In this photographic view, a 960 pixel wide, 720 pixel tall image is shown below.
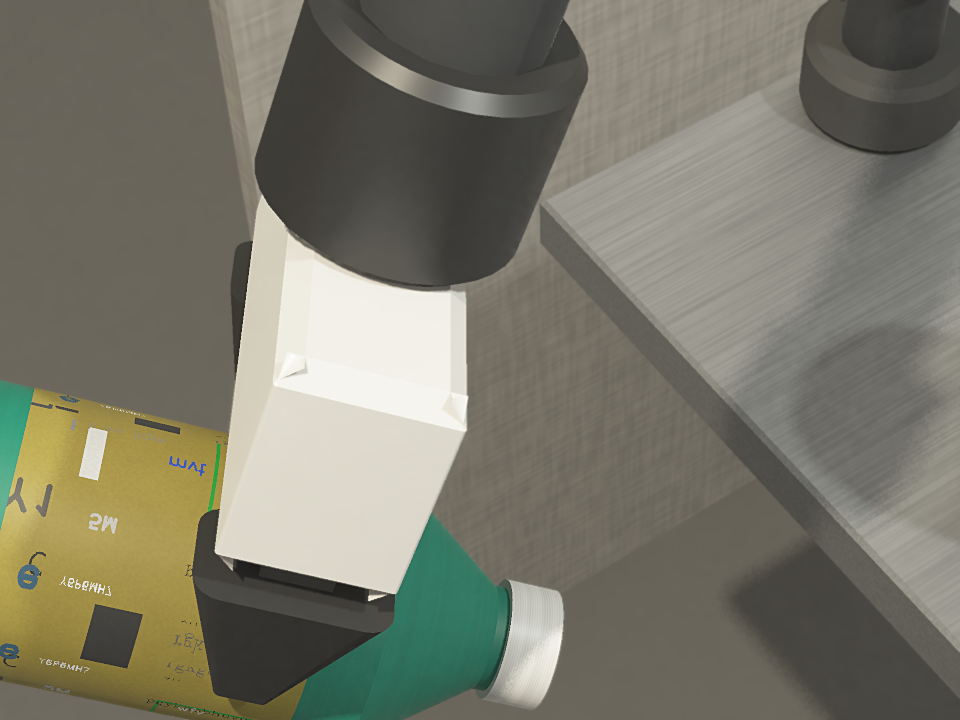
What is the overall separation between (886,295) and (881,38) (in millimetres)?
102

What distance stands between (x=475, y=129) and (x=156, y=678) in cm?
16.1

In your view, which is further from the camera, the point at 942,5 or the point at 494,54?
the point at 942,5

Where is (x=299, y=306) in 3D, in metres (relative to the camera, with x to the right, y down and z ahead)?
(-0.035, -0.010, 0.418)

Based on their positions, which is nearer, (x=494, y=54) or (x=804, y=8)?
(x=494, y=54)

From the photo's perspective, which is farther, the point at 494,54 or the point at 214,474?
the point at 214,474

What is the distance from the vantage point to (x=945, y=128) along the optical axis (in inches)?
34.27

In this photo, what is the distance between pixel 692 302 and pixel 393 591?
1.348ft

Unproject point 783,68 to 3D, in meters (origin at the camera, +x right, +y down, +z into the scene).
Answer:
(0.195, -0.187, 1.387)

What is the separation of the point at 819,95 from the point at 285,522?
0.50 meters

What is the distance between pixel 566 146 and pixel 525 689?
81.5cm

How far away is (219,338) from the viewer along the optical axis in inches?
73.88

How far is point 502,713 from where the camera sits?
5.386ft

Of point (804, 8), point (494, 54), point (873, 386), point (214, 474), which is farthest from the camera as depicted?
point (804, 8)

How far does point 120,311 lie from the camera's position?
189.9cm

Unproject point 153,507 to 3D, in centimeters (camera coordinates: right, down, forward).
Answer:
(-7.3, 3.3, 48.4)

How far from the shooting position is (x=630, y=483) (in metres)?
1.65

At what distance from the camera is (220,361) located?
186.1cm

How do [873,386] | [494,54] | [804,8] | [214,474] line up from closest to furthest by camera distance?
[494,54] < [214,474] < [873,386] < [804,8]

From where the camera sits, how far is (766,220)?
854 mm

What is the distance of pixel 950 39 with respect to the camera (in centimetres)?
86.4

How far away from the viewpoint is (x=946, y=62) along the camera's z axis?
85.6 centimetres
